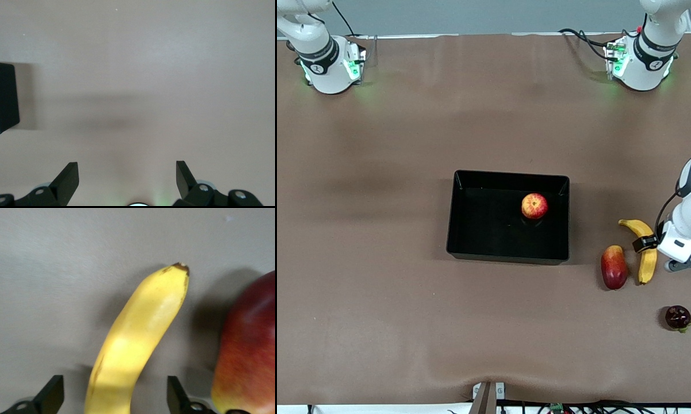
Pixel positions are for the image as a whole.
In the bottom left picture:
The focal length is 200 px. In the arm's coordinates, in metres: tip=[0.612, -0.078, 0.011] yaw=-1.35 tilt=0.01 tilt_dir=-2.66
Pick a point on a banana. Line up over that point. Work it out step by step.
Banana: pixel (136, 338)
Spot straight below the gripper: (115, 388)
Gap right in the picture ≈ 0.018 m
Gap up in the picture ≈ 0.047 m
Picture right, in the arm's axes = (cos(yaw), sin(yaw)) = (cos(-1.35), sin(-1.35)) = (0.219, -0.976)
Picture up, in the arm's axes = (-sin(yaw), cos(yaw)) = (0.976, 0.219)
Move = gap right * picture right + gap up * picture up = 0.018 * (0.219, -0.976) + 0.047 * (0.976, 0.219) = (0.050, -0.007) m
Target = tip + move = (0.612, -0.078) + (0.050, -0.007) = (0.662, -0.085) m
Distance to move = sqrt(0.050^2 + (-0.007)^2) = 0.050 m
Lined up before moving (within 0.02 m)? 0.050 >= 0.02, so no
